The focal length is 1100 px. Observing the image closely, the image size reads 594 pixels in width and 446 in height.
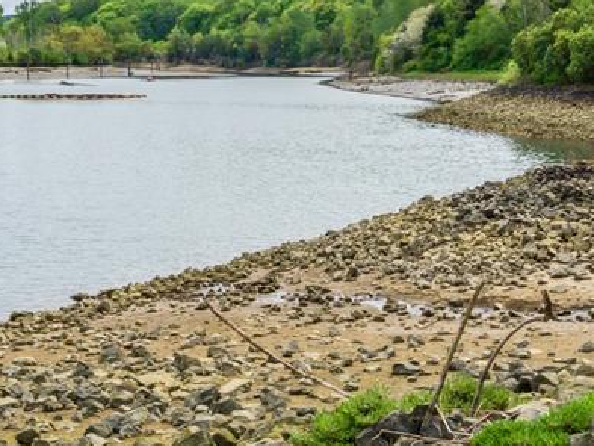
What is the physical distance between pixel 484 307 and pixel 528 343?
3.89 m

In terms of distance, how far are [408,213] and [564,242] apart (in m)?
6.62

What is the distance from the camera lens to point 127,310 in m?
22.0

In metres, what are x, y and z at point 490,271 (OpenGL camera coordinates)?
(4.07, -1.02, -23.10)

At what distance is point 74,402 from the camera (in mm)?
14208

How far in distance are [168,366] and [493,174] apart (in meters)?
31.8

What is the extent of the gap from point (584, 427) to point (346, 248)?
1675cm

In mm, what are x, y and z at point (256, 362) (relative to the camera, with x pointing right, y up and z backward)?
(-599, -2049, -16231)

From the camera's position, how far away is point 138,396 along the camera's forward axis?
46.8 ft

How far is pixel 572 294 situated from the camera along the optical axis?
21.0m

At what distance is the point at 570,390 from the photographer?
12.1 m

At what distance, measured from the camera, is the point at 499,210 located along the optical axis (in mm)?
28754

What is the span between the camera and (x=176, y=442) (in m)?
11.2

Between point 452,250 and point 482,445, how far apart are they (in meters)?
16.0

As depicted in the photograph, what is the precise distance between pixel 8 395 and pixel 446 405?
655cm

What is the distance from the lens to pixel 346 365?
15803 millimetres

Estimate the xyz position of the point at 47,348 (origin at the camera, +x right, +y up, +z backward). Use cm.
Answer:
(-415, -209, -1838)

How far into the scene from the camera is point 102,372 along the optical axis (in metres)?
15.9
